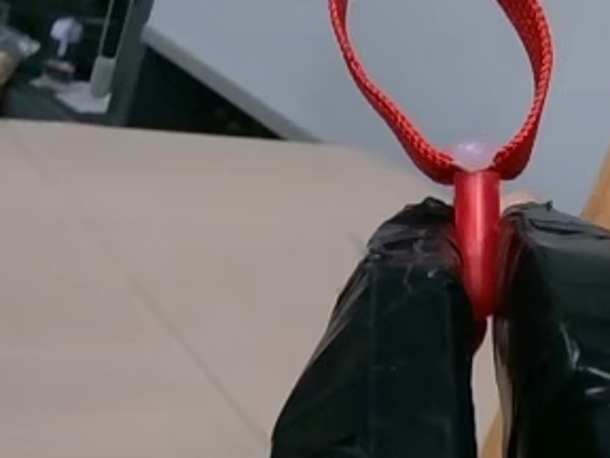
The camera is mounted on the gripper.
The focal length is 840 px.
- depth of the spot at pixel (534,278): 3 inches
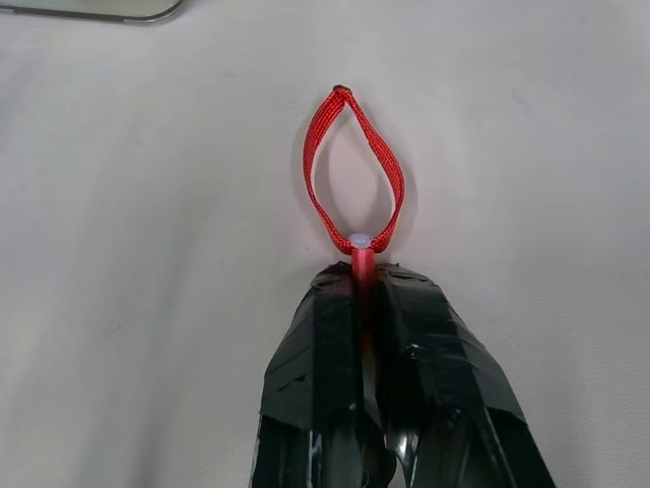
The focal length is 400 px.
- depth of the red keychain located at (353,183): 5 inches
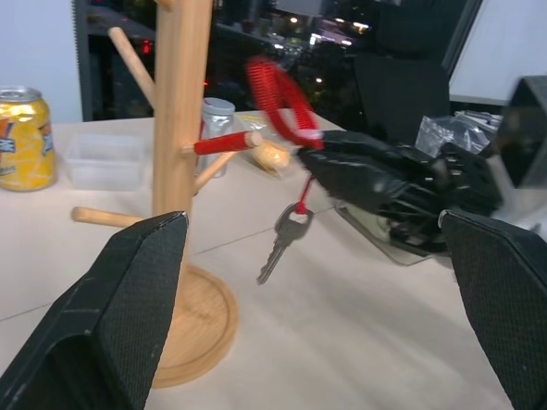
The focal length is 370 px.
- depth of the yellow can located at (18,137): 17 inches
